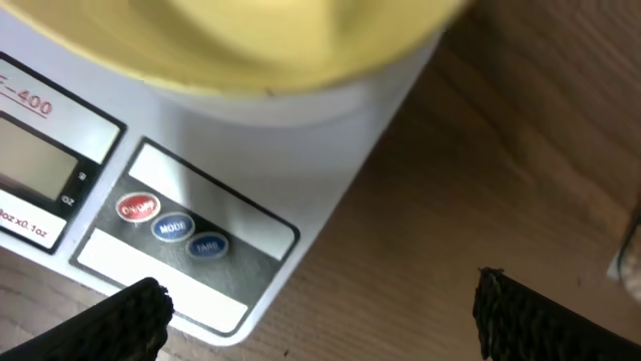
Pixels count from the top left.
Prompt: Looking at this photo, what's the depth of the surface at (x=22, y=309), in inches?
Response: 5.1in.

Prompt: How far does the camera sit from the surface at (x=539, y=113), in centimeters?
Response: 16.9cm.

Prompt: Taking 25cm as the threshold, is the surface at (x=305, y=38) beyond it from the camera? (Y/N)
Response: N.

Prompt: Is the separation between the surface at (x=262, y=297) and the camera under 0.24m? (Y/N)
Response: Y.

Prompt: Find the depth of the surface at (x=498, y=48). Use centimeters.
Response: 16.1cm.

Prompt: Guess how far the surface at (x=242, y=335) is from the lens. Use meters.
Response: 0.134m.

